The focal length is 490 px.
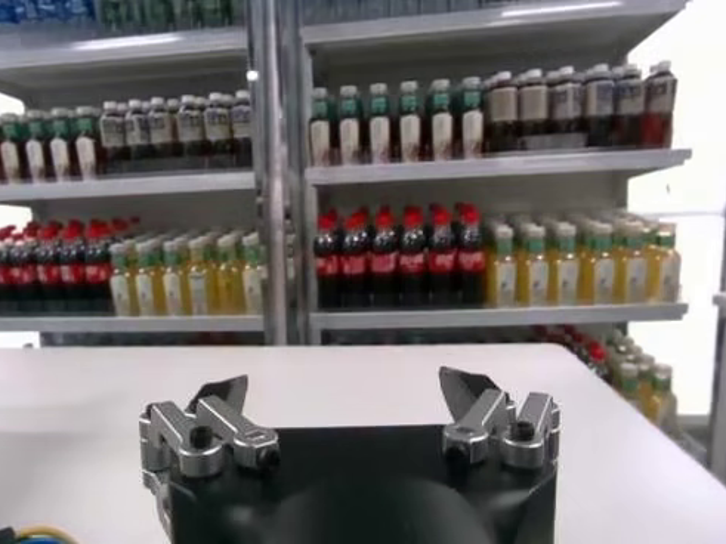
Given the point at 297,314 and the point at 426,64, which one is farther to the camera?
the point at 426,64

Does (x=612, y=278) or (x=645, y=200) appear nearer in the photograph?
(x=612, y=278)

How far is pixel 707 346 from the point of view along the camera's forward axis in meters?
1.60

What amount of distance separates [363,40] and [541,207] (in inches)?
28.24

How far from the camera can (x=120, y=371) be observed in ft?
2.20

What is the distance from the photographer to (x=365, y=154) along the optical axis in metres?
1.23

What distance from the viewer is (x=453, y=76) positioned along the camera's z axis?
144.5 centimetres

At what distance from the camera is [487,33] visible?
120.9 cm

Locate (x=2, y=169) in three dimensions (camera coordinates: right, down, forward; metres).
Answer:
(-0.990, -0.282, 1.279)

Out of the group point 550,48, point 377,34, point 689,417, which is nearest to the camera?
point 377,34

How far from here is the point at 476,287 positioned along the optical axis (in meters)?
1.22

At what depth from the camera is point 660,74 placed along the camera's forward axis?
3.750ft

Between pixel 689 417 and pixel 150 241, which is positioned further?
pixel 689 417

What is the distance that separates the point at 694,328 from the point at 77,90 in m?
2.08

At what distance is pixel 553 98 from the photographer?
1173 millimetres

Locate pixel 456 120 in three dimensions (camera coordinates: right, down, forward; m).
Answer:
(0.223, -0.367, 1.206)

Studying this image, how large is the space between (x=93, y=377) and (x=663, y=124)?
4.171ft

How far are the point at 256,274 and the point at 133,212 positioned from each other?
23.64 inches

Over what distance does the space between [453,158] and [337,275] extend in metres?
0.40

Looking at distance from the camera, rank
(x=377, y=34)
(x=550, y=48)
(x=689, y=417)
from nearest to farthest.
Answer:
(x=377, y=34) < (x=550, y=48) < (x=689, y=417)

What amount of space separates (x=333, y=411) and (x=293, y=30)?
919 mm

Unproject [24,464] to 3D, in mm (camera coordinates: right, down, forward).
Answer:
(-321, 182, 439)

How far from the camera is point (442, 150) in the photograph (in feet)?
3.95
